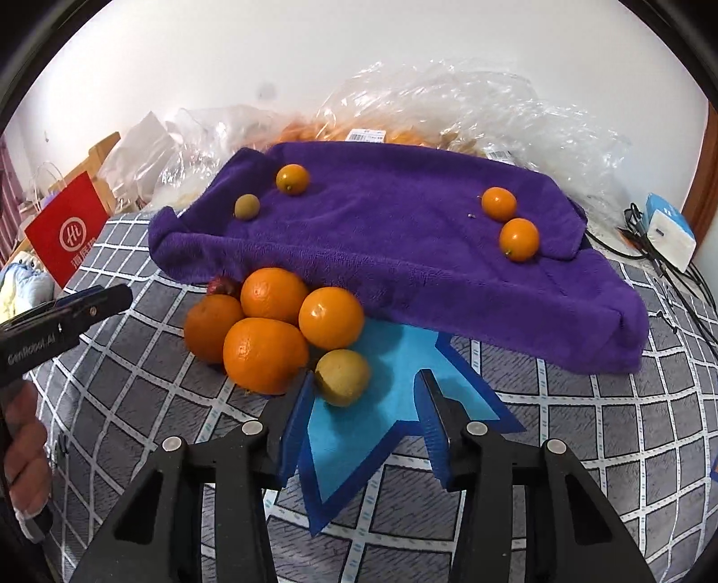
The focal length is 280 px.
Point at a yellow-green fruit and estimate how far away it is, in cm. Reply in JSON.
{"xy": [341, 377], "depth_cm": 11.4}
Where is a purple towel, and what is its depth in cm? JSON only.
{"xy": [403, 251], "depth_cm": 19.2}
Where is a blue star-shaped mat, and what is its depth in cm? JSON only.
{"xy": [359, 440], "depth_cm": 11.7}
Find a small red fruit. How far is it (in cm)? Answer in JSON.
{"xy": [222, 286], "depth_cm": 15.9}
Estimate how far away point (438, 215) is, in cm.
22.3
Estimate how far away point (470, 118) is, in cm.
28.9
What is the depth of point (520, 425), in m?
0.115
